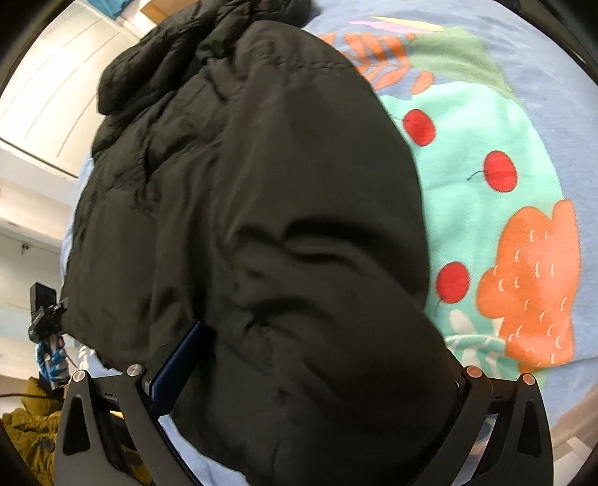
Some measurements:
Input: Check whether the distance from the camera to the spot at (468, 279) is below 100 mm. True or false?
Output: True.
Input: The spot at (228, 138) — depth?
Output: Roughly 9.6 cm.
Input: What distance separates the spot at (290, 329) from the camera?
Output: Roughly 7.9 cm.
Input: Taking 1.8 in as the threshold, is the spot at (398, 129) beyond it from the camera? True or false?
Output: True.
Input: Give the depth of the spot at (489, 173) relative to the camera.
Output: Roughly 6.7 cm.
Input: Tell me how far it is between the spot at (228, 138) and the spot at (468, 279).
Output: Roughly 12.2 cm.
